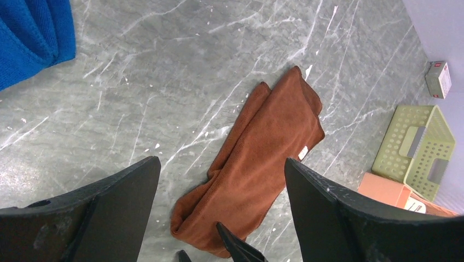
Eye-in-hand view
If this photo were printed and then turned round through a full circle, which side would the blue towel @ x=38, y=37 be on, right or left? Left.
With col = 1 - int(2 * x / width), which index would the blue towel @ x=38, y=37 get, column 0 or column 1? Column 1.
